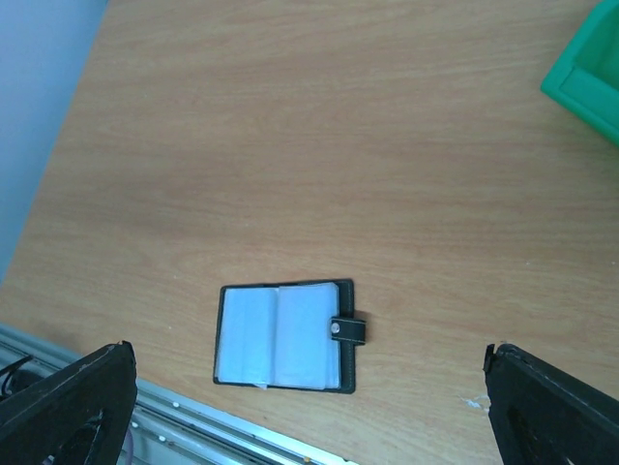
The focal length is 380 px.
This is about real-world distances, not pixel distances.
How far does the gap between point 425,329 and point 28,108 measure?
782mm

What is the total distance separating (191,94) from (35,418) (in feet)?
1.82

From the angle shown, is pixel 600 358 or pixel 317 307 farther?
pixel 317 307

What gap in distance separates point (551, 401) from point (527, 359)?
1.4cm

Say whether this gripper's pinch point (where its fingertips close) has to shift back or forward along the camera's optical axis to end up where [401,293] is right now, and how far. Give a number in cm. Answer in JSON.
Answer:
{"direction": "forward", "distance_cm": 25.5}

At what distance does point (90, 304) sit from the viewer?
519 millimetres

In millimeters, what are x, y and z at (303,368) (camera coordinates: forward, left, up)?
(356, 3, -130)

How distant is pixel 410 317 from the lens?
1.120 feet

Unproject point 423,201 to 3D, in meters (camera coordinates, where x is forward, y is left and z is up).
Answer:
(0.366, -0.112, 0.028)

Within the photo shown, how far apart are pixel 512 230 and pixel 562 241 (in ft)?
0.12

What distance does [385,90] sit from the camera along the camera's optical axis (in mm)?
418

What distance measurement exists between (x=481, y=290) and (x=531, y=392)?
0.27 meters

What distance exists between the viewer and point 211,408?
1.312ft

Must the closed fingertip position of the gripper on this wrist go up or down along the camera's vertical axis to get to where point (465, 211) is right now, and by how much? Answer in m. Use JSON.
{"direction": "up", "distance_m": 0.050}

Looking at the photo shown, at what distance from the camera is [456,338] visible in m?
0.32

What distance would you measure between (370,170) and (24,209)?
67.0 centimetres

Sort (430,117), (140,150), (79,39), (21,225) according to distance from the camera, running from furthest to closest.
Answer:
(79,39), (21,225), (140,150), (430,117)

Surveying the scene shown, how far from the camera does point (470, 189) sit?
35.0 cm

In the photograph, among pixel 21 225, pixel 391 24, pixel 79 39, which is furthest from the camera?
pixel 79 39

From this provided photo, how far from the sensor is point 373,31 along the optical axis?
0.45 meters

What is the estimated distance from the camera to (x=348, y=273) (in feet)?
1.24

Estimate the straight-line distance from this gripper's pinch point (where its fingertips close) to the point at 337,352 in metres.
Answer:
0.27

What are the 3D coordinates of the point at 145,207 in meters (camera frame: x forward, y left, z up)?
(0.526, 0.224, 0.030)

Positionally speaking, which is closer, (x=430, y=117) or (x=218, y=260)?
(x=430, y=117)

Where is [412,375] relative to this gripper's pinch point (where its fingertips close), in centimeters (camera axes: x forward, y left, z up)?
(23.2, -9.1, -9.2)

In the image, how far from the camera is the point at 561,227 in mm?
311
